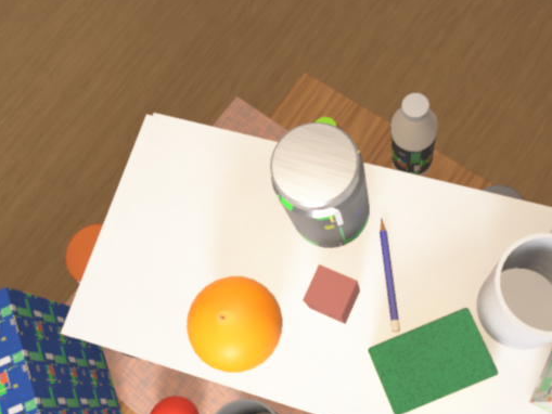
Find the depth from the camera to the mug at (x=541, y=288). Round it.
It's about 0.51m away.
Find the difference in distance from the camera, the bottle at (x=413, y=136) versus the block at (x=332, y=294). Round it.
Estimated 0.24m.
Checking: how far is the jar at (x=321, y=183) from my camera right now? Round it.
That's 0.45m.
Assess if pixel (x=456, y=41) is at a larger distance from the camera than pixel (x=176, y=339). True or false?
true
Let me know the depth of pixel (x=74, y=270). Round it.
It's about 0.78m away.
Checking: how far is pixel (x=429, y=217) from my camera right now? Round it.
Roughly 0.55m from the viewpoint.
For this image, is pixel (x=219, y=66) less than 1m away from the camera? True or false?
false
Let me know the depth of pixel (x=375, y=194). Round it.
Close to 0.57m.
